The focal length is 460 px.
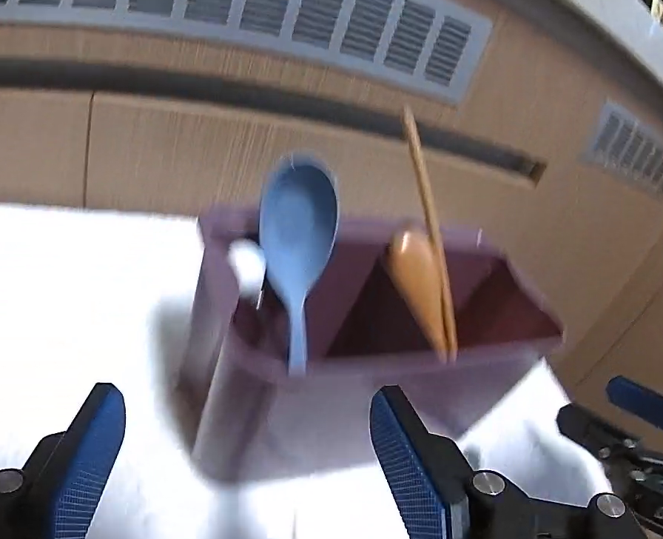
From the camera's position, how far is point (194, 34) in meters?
0.27

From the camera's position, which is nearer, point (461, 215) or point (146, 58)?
point (146, 58)

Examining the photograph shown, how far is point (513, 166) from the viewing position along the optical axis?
45.3cm

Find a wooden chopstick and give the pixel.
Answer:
[425, 189]

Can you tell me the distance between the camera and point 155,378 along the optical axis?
9.26 inches

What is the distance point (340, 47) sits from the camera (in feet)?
1.00

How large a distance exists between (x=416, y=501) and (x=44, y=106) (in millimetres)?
324

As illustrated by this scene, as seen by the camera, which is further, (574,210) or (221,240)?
(574,210)

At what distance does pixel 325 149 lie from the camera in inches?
14.28

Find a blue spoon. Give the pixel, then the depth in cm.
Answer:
[297, 226], 19.6 cm

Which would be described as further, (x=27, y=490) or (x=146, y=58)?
(x=146, y=58)

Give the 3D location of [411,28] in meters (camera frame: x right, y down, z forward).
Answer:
(0.068, -0.181, 0.310)

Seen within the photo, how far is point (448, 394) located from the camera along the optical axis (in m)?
0.21

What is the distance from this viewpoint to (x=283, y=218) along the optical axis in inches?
7.51

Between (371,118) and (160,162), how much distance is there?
0.17 meters

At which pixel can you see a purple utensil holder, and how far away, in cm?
(362, 383), 16.4 cm

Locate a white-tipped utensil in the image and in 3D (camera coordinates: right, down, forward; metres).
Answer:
[248,260], at (-0.035, -0.004, 0.189)

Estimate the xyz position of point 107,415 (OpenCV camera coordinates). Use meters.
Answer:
(-0.049, 0.034, 0.090)

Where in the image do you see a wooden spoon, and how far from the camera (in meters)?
(418,271), 0.232 meters

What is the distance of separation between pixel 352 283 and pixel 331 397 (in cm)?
8.7

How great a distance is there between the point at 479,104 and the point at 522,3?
0.339ft

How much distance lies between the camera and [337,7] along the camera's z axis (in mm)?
283
